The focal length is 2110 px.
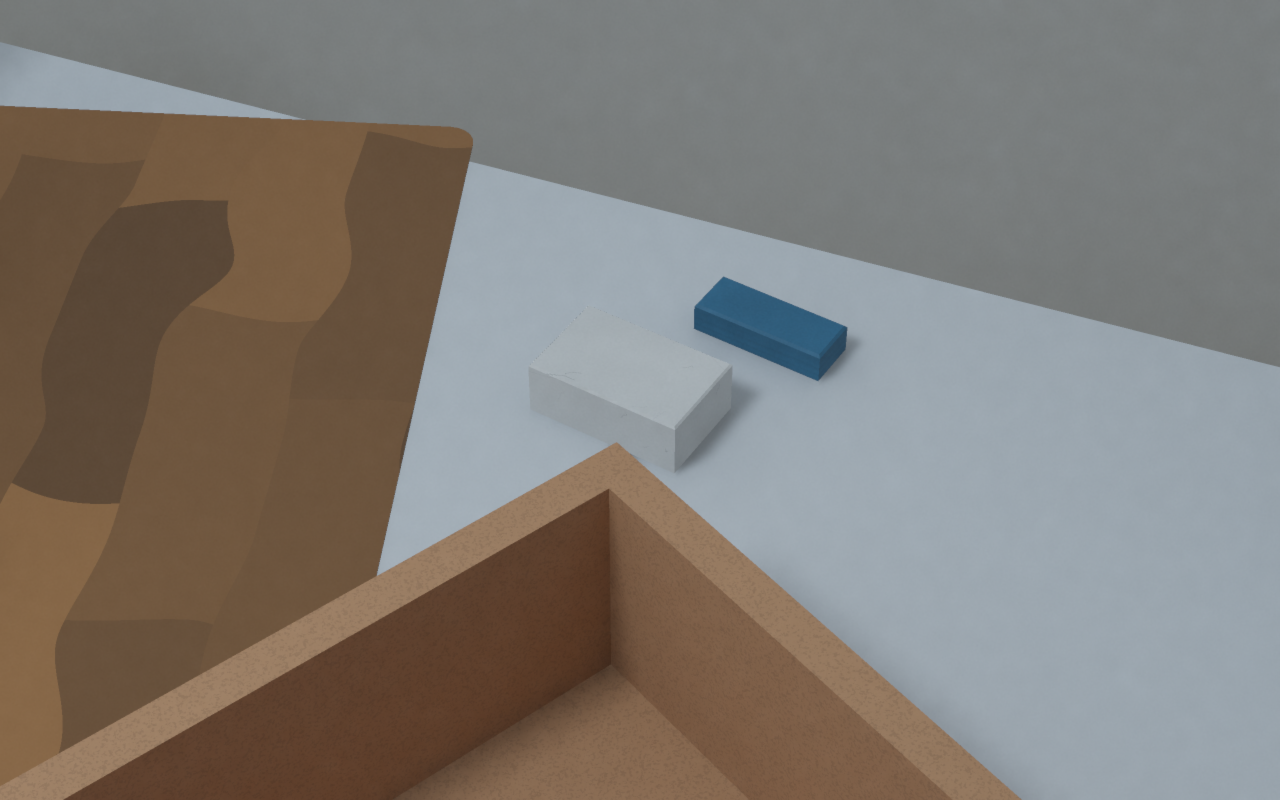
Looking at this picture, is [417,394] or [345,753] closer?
[345,753]

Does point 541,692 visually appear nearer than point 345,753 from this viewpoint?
No

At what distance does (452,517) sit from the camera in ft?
2.13

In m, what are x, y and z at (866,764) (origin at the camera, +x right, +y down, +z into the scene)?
(0.054, 0.088, 0.508)

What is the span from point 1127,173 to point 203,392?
17.85 inches

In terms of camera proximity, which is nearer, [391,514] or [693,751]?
[693,751]

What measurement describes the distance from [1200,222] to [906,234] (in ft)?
0.46

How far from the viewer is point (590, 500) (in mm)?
551

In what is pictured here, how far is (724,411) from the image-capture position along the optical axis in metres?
0.68

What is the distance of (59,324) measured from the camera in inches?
28.12

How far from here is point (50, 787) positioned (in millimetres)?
484

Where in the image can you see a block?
(770, 328)

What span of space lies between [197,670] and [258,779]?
8.8cm

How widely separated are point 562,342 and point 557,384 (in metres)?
0.02

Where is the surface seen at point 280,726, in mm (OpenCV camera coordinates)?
(-88, 80, 519)

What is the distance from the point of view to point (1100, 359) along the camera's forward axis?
70.3cm

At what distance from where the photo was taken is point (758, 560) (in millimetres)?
637

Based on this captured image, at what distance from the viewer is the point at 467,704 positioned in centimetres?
56.7
